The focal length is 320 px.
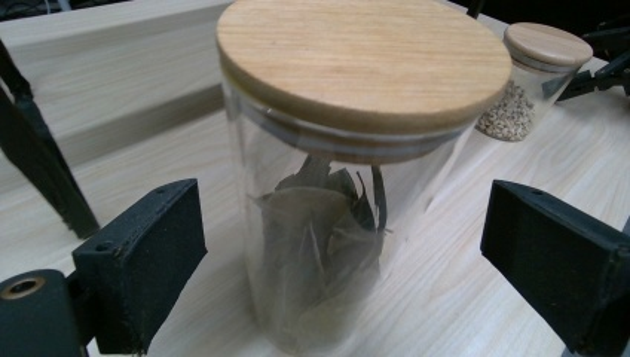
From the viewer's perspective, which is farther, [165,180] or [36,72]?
[36,72]

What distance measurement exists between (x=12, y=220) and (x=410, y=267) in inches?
10.34

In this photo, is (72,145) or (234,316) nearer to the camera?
(234,316)

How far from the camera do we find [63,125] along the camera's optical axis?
0.272m

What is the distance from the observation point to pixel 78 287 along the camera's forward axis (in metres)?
0.060

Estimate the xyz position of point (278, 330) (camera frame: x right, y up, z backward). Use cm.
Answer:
(-1.8, -7.4, -15.6)

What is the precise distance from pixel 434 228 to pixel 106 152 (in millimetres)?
262

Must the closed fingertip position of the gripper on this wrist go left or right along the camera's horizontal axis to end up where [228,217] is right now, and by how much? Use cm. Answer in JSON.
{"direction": "left", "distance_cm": 7.1}

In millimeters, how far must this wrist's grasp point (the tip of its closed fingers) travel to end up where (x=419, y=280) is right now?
124

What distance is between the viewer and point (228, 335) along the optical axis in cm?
17.6

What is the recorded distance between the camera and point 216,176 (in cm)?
25.1

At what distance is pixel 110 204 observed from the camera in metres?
0.225

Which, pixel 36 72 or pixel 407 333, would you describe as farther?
pixel 36 72

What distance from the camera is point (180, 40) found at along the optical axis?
389 mm

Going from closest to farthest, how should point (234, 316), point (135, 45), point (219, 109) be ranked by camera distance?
point (234, 316) < point (219, 109) < point (135, 45)

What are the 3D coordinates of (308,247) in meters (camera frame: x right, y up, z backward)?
(-0.002, -0.021, -0.100)

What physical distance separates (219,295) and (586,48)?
1.124 feet

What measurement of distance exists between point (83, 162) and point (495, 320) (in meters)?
0.309

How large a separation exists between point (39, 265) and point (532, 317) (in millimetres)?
301

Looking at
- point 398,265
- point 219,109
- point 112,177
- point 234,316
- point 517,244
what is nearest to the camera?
point 517,244

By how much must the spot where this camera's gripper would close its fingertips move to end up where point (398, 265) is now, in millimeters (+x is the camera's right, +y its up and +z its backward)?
(46, -50, -100)

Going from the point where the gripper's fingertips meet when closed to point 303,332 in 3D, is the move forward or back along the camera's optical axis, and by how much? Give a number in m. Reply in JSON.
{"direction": "forward", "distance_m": 0.034}

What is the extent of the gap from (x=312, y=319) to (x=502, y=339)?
0.127m

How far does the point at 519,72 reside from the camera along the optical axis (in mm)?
270

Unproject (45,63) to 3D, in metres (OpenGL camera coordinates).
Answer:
(-0.281, 0.120, -0.333)

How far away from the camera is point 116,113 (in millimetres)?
288

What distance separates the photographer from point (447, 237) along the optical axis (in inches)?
9.13
